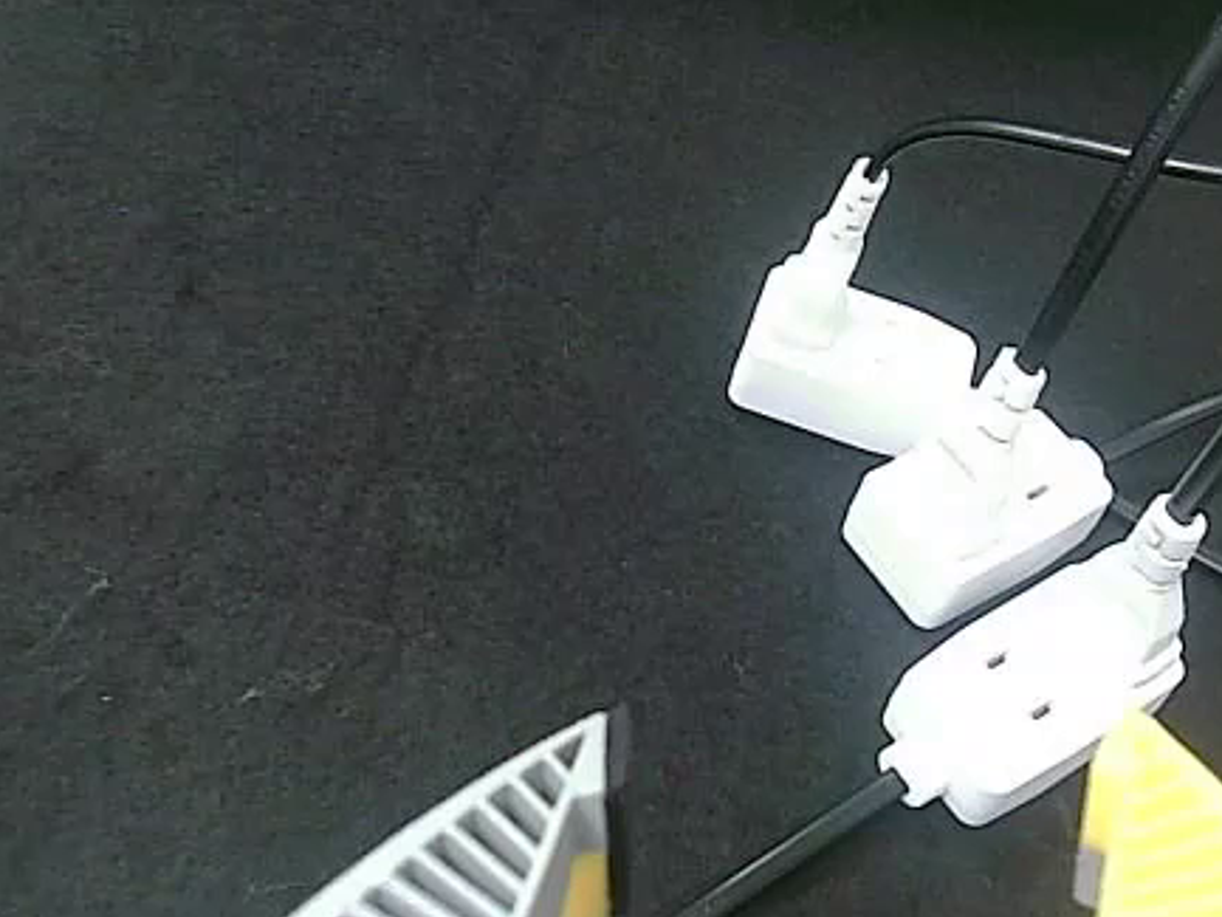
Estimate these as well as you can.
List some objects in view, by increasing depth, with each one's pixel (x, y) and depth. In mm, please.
white plug: [1017, 701]; 222 mm
white plug: [991, 500]; 242 mm
white plug: [822, 354]; 262 mm

